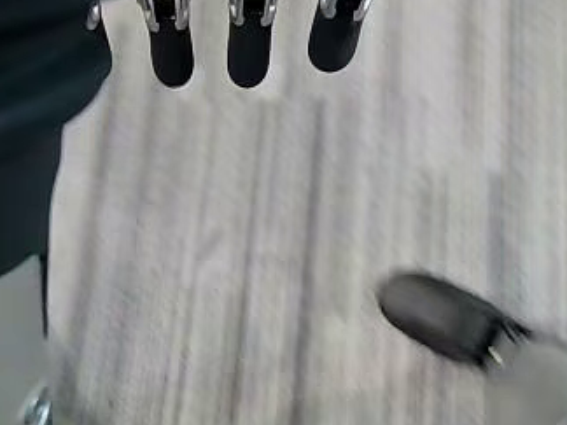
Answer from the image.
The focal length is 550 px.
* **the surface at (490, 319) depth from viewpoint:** 56.9cm
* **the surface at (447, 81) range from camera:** 64.2cm
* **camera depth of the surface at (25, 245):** 5.8cm
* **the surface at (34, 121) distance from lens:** 5.1cm
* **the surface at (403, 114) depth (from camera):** 64.2cm
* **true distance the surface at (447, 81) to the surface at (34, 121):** 63.9cm
